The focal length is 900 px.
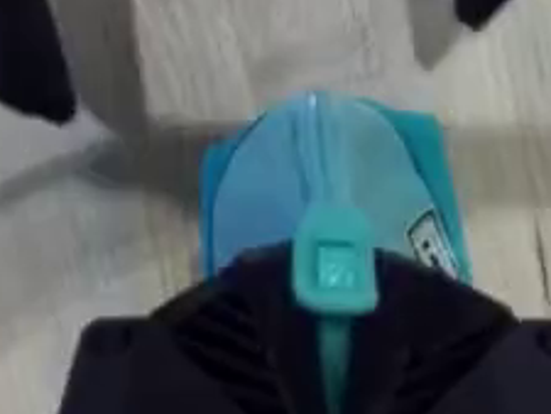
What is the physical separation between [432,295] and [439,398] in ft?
0.09

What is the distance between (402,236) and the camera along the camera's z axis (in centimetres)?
23.1

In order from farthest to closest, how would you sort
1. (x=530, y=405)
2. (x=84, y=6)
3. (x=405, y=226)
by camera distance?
(x=84, y=6) → (x=405, y=226) → (x=530, y=405)

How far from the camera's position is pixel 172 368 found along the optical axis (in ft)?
0.50

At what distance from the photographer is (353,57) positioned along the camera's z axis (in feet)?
1.02

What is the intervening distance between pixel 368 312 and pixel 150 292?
0.17m

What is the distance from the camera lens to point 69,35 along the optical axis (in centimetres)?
30.7

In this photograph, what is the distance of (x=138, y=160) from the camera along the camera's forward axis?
31.3 centimetres

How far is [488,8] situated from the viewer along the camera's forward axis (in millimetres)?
210

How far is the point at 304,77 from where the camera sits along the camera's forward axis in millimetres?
312

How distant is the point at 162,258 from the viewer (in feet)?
1.04

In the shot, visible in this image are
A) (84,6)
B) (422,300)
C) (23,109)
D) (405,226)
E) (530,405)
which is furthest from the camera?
(84,6)

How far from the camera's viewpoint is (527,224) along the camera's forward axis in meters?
0.32

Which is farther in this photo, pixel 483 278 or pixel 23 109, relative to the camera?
pixel 483 278

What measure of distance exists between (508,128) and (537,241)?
4.3 centimetres

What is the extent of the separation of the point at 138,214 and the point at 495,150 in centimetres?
12.9

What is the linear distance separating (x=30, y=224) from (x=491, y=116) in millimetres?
165

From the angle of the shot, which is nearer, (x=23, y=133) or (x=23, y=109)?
(x=23, y=109)

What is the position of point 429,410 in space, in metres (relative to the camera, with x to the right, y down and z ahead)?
(0.024, 0.032, 0.139)

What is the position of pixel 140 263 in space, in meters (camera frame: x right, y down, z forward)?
(-0.047, 0.020, 0.316)

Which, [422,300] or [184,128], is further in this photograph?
[184,128]

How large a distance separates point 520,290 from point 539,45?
89 mm

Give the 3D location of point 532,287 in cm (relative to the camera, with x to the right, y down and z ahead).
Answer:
(9.4, 3.0, 32.4)
